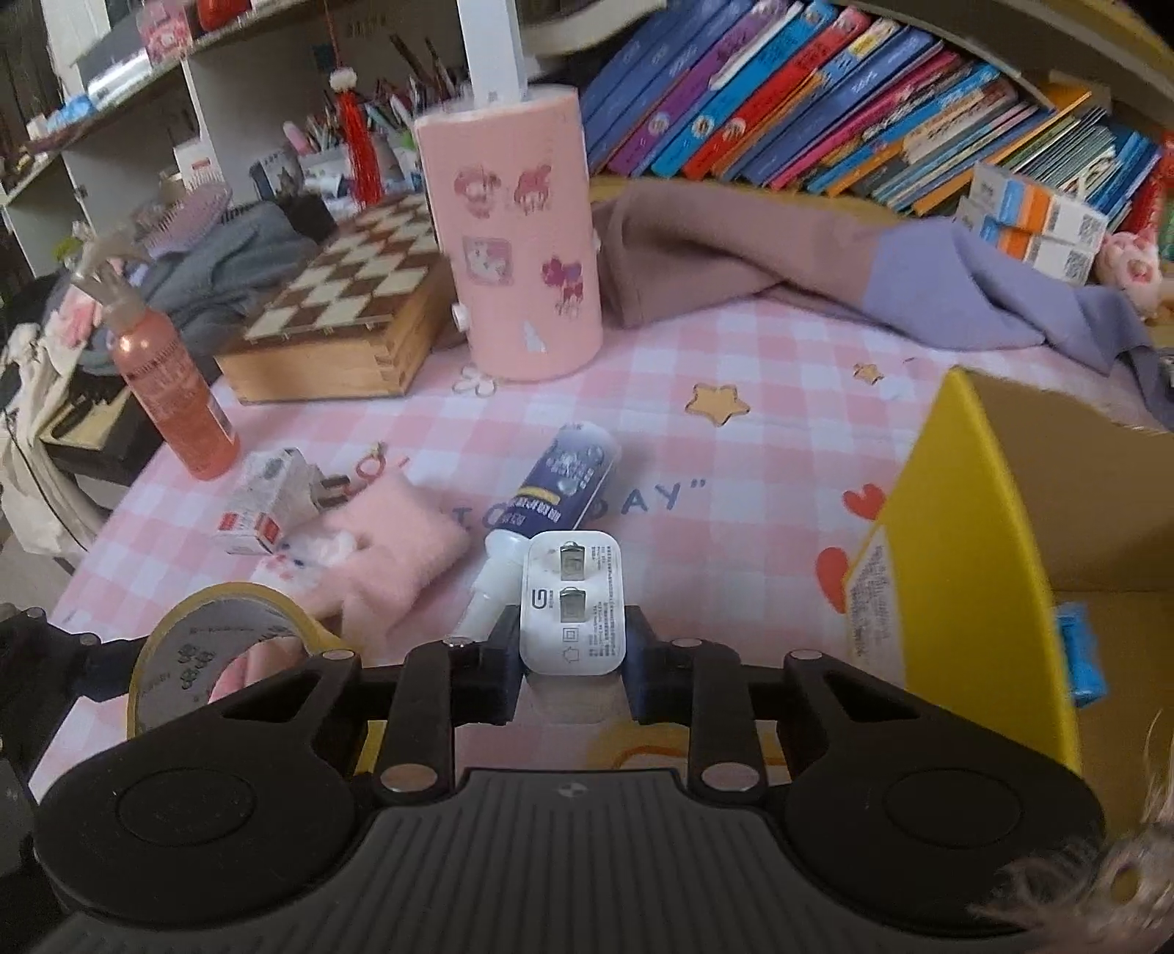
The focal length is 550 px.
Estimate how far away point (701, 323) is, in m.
0.35
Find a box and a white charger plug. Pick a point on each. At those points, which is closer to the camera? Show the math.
Box: at (984, 571), depth ~ 10.5 cm
White charger plug: at (572, 577), depth ~ 13.5 cm
Compare the depths: 10.5 < 13.5
Answer: box
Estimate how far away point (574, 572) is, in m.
0.14
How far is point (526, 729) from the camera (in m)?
0.19
